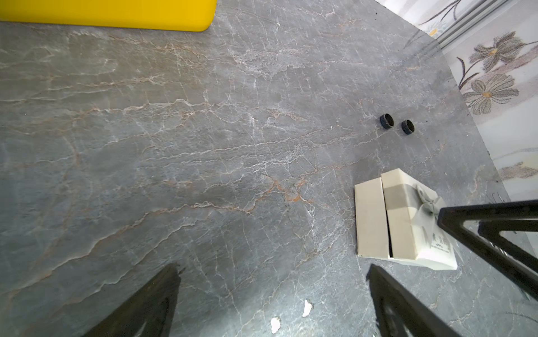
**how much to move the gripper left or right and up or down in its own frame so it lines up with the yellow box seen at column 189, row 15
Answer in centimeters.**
It's 7.2 cm left and 12.3 cm up.

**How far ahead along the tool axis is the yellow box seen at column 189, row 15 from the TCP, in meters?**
Around 0.136 m forward.

